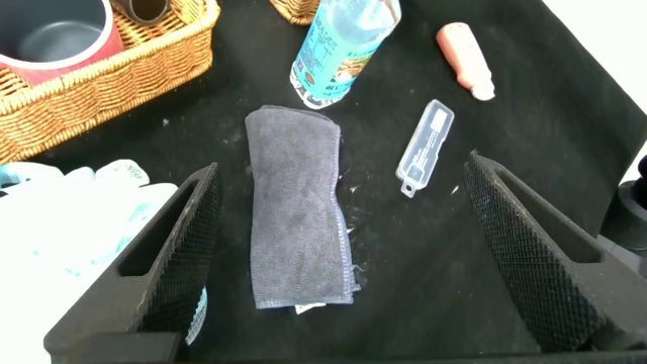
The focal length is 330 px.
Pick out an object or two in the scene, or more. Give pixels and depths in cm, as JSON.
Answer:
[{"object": "folded grey towel", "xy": [298, 207], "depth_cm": 28.7}]

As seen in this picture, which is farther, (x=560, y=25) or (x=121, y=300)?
(x=560, y=25)

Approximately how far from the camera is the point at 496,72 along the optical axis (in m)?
0.495

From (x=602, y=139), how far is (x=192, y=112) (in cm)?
62.3

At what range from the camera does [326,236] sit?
289mm

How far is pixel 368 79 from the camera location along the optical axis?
0.405 m

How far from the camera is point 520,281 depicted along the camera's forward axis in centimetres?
8.7

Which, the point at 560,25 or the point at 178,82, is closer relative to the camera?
the point at 178,82

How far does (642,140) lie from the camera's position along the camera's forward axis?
0.567m

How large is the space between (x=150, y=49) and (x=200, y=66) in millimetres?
78

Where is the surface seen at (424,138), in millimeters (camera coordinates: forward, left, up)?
(392, -128, 52)

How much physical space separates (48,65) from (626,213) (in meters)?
0.683

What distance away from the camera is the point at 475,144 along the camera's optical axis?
16.76 inches

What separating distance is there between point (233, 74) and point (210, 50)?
0.106 feet

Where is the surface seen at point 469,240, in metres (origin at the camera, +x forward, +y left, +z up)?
(0.367, -0.172, -0.067)

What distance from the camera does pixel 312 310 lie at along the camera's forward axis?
28.3 centimetres

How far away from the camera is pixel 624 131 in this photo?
557mm

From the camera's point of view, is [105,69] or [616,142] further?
[616,142]
